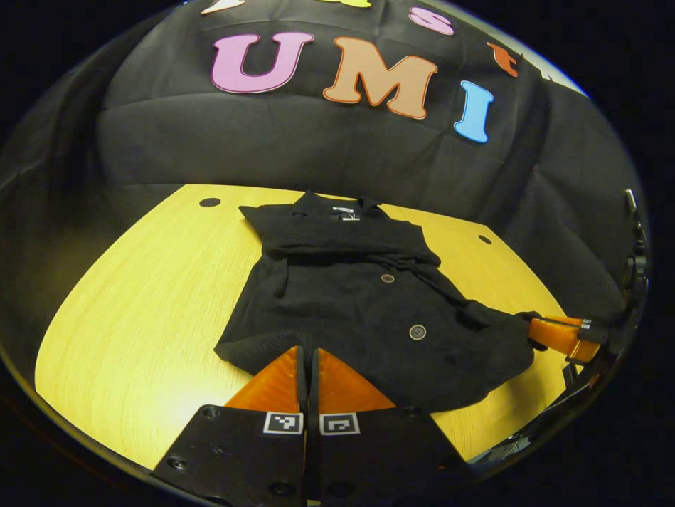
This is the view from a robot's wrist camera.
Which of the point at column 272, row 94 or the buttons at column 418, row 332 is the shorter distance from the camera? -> The buttons at column 418, row 332.
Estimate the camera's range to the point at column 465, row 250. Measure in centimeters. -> 48.7 centimeters.
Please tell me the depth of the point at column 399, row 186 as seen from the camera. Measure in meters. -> 0.676 meters.
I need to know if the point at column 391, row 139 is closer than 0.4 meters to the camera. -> No.
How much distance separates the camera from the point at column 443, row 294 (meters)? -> 0.311 meters.
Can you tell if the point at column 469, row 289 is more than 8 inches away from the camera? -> Yes.
